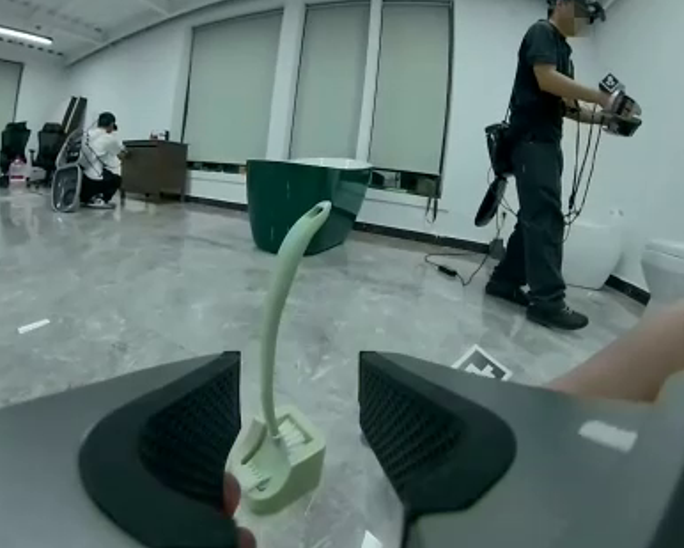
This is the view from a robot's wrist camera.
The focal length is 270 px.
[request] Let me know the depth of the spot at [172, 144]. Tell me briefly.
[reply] Looks like 2.40 meters.
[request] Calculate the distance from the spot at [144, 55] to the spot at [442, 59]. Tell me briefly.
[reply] approx 4.06 meters
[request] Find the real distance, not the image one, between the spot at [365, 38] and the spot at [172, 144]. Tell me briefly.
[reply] Just about 2.43 meters.
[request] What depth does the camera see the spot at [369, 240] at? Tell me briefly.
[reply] Somewhere near 2.20 meters.
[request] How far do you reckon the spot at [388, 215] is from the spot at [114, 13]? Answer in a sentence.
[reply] It's about 4.85 meters.
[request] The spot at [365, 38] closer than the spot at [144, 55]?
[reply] yes
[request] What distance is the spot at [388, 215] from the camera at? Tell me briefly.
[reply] Looks like 2.47 meters.
